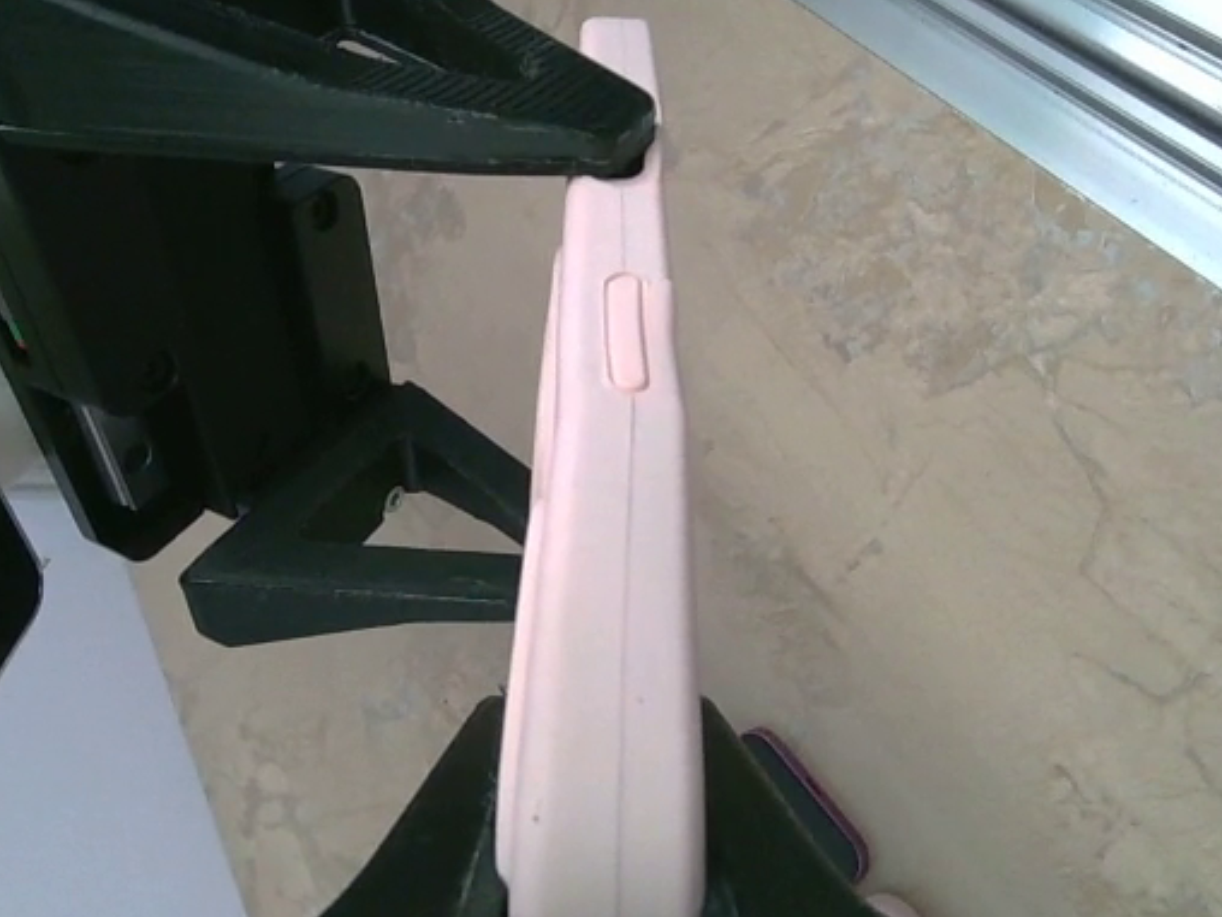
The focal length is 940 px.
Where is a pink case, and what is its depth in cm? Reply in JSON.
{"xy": [600, 783], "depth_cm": 6.3}
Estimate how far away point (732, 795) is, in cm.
7.3
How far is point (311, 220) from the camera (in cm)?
17.5
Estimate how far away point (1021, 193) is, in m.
0.339
